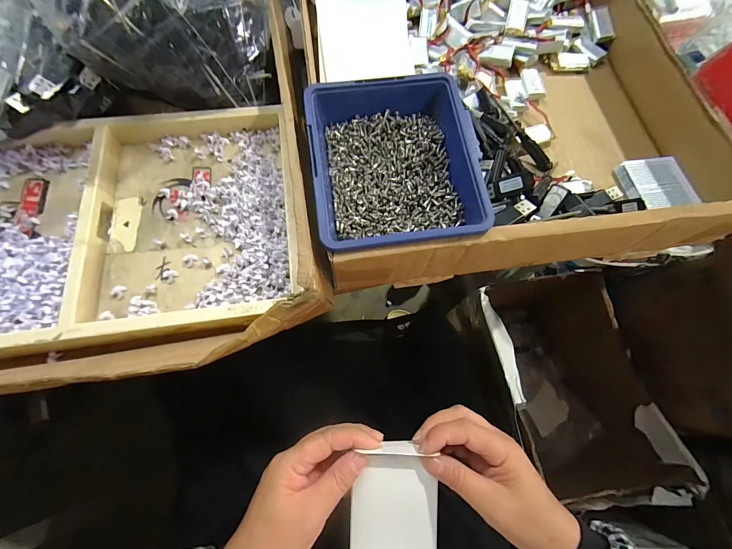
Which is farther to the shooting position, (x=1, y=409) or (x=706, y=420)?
(x=1, y=409)

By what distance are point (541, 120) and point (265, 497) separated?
41.1 cm

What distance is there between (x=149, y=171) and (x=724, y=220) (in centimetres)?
47.8

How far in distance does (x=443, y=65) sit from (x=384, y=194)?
0.17 meters

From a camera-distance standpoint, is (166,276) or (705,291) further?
(705,291)

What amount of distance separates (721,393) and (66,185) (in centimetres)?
92.7

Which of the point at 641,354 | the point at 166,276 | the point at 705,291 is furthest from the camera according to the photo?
the point at 641,354

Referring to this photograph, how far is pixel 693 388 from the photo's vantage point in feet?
1.83

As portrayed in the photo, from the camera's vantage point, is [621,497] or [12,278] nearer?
[12,278]

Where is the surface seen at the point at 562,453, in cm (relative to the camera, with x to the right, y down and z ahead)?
(42.6, 38.9, 66.9)

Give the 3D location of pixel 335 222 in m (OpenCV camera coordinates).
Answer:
(-0.023, -0.039, 0.228)

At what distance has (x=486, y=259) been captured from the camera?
0.24 meters

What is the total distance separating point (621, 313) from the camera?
0.71m

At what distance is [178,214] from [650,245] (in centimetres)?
40.2

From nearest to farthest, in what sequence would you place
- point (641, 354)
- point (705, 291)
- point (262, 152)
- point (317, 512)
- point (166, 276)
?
point (317, 512) < point (166, 276) < point (262, 152) < point (705, 291) < point (641, 354)

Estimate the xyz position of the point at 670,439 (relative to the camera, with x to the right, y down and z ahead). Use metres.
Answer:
(0.564, 0.306, 0.571)

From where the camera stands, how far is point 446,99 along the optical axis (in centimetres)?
25.1

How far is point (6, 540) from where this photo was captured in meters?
0.34

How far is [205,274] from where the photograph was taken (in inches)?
9.72

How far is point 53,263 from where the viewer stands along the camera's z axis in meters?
0.24

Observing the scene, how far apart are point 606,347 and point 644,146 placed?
18.58 inches

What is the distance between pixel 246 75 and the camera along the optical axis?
272 millimetres

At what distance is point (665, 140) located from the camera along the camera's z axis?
301 millimetres
